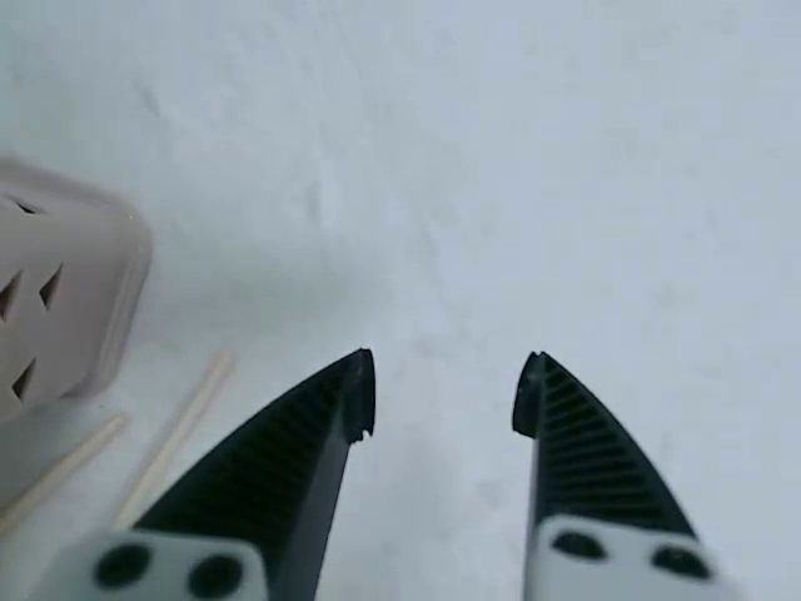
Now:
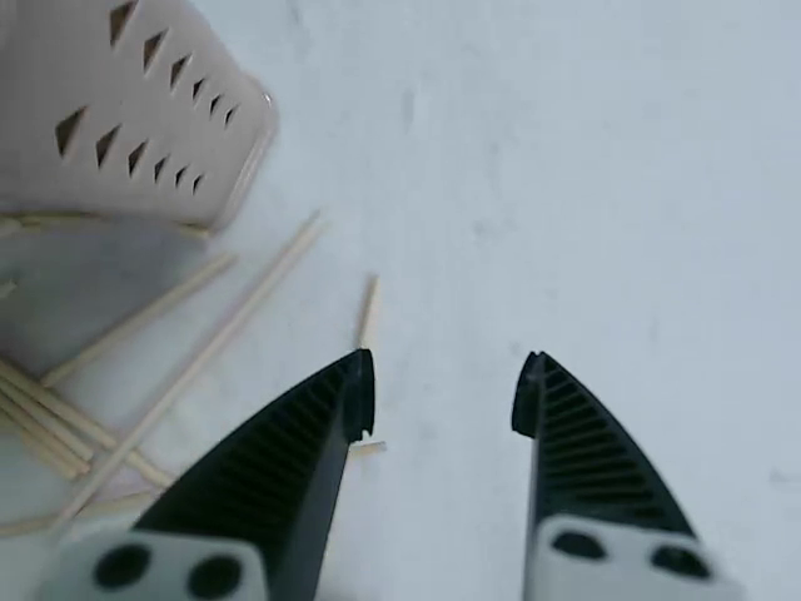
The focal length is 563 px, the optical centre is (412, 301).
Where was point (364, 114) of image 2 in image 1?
[260, 218]
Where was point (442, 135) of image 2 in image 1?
[365, 232]
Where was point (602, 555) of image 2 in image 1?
on the gripper
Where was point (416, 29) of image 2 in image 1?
[309, 97]
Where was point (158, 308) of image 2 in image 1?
[45, 494]
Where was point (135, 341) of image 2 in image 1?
[27, 535]
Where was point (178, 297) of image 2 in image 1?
[65, 478]
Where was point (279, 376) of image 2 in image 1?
hidden
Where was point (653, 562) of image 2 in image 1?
on the gripper
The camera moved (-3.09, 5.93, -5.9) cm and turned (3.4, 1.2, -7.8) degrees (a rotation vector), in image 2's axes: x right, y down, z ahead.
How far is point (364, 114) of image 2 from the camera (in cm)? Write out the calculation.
Same point in image 1: (260, 218)
Lens distortion: small
Without the rotation = (260, 218) rotated by (-3.4, -1.2, 7.8) degrees = (259, 231)
Disparity in y = 231 - 114 = 117 px
Pixels from centre = 231 - 301 = -70 px
Depth = (focal length × move down - pixels from centre × move ahead) / disparity = (563 × 5.93 - (-70) × (-5.9)) / 117 = (3338.59 - 413) / 117 = 2925.59 / 117 = 25.0 cm
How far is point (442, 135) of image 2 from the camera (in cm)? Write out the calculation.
Same point in image 1: (365, 232)
Lens distortion: small
Without the rotation = (365, 232) rotated by (-3.4, -1.2, 7.8) degrees = (361, 259)
Disparity in y = 259 - 135 = 124 px
Pixels from centre = 259 - 301 = -42 px
Depth = (focal length × move down - pixels from centre × move ahead) / disparity = (563 × 5.93 - (-42) × (-5.9)) / 124 = (3338.59 - 247.8) / 124 = 3090.79 / 124 = 24.9 cm
